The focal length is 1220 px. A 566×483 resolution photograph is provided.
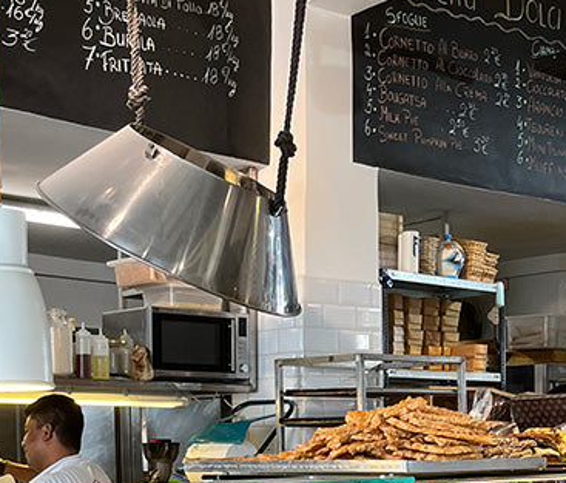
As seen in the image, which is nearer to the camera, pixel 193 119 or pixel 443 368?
pixel 193 119

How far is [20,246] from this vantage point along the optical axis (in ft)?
7.23

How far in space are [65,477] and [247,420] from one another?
6.35ft

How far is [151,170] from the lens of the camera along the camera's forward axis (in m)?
2.75

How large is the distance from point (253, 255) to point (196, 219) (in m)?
0.22

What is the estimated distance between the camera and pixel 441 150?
6286 mm

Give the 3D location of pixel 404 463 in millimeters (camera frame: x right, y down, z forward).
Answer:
(297, 542, 2949)

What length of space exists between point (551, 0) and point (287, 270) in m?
4.60

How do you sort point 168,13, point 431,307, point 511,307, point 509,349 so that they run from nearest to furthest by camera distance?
point 168,13, point 431,307, point 509,349, point 511,307

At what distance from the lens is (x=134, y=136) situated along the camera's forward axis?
2797 mm

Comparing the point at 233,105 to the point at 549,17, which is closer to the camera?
the point at 233,105

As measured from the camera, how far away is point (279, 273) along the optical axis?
3031 mm

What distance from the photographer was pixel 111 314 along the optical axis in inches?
216

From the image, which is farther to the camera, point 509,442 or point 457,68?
point 457,68

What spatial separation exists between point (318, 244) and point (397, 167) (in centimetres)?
73

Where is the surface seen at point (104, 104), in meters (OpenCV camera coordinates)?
(-0.76, -0.58, 5.16)

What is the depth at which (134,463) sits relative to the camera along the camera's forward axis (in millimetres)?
5789

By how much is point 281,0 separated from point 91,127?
122 cm

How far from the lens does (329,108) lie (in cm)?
569

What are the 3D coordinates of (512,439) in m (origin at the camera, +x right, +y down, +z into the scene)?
(0.64, 0.55, 3.40)

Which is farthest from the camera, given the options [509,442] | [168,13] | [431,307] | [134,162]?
[431,307]

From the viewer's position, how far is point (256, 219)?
2.94 metres

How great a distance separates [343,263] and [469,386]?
1062 millimetres
